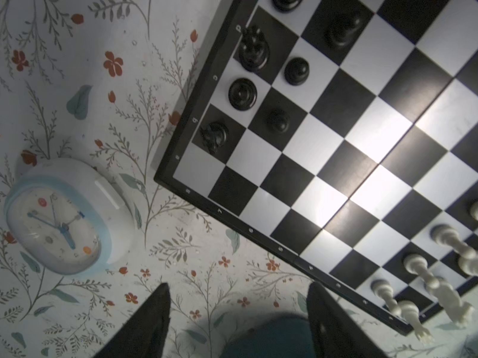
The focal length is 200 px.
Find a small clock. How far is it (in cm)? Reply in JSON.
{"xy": [67, 214], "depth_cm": 17.7}
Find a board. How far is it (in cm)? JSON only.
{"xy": [400, 143], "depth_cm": 14.3}
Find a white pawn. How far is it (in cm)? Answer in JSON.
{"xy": [414, 262], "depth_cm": 16.5}
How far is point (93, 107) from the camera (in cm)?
17.2
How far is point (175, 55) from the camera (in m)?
0.154
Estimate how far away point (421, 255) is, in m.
0.169
